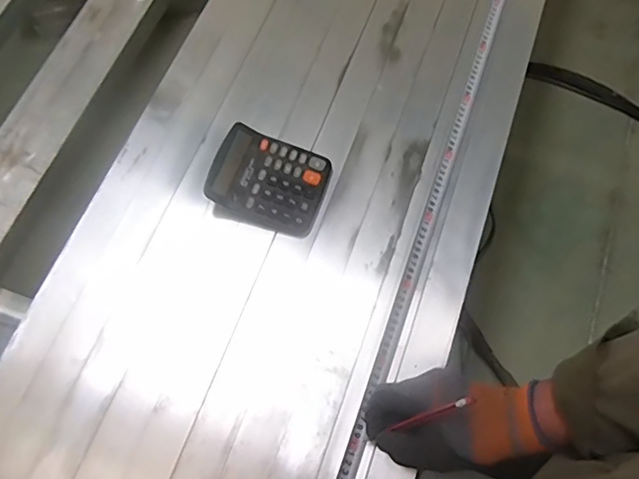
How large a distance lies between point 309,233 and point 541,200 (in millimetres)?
1082

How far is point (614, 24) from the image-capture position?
1.73 metres

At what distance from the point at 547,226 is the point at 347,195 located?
101.6 centimetres

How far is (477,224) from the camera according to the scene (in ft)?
2.26

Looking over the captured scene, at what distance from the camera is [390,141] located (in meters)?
0.73

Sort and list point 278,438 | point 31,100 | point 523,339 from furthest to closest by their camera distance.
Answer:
point 523,339, point 31,100, point 278,438

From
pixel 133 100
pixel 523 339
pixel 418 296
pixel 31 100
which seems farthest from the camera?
pixel 133 100

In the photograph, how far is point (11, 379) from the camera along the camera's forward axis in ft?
2.02

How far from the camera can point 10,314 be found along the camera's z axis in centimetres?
68.8

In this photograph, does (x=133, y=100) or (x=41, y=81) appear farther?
(x=133, y=100)

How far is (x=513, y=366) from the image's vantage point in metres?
1.36

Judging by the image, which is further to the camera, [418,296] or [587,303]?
[587,303]

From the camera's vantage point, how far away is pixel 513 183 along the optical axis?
153.0 centimetres

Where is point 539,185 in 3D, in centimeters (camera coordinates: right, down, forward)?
(64.6, -15.8, 153.4)

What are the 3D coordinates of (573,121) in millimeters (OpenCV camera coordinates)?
(783, -365, 1609)

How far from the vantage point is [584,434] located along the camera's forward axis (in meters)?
0.44

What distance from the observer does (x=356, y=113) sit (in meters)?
0.74

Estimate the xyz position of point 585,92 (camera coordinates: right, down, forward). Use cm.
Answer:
(84.3, -46.4, 165.4)

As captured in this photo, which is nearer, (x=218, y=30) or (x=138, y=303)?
(x=138, y=303)

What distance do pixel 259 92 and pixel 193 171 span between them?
145mm

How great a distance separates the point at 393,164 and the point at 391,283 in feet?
0.55

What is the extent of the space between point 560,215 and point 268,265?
114.3 cm

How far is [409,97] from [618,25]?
138.7 centimetres
